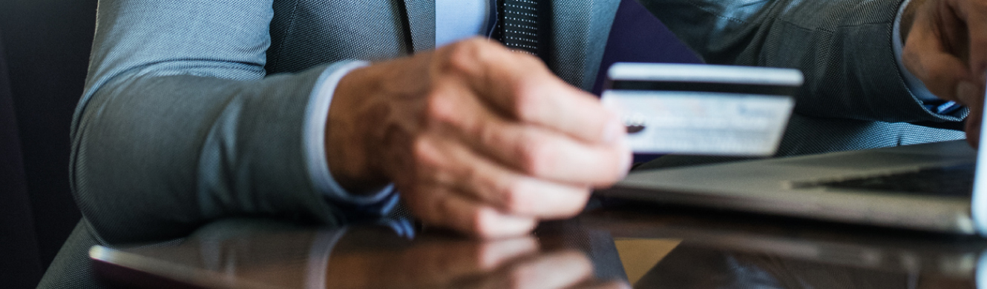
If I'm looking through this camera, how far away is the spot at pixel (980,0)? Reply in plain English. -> In camera coordinates, the spot at pixel (980,0) has a depth of 321 millimeters.
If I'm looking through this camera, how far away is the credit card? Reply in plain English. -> In camera coordinates, the credit card has a depth of 293 millimeters.
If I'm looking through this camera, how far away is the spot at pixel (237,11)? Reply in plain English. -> In camera coordinates, the spot at pixel (237,11) has a depth of 345 millimeters.
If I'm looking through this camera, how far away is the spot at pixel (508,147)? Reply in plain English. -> In camera coordinates, the spot at pixel (508,147) has a depth of 166 millimeters.
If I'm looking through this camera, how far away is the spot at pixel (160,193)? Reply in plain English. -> In camera coordinates, the spot at pixel (160,193) has a depth of 235 millimeters.
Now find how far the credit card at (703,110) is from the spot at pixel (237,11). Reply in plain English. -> The actual distance between the spot at pixel (237,11) and the credit card at (703,110) is close to 241 millimeters.
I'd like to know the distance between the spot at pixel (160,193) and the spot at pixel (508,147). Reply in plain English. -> A string stretched from the spot at pixel (160,193) to the spot at pixel (508,147) would measure 142 millimeters.
